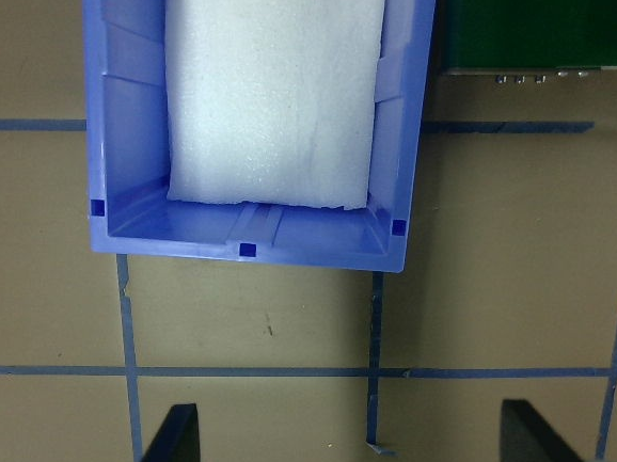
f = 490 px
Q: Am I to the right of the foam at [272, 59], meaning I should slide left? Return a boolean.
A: true
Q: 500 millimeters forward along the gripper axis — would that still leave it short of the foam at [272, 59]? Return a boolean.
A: false
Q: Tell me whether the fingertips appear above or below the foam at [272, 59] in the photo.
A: below
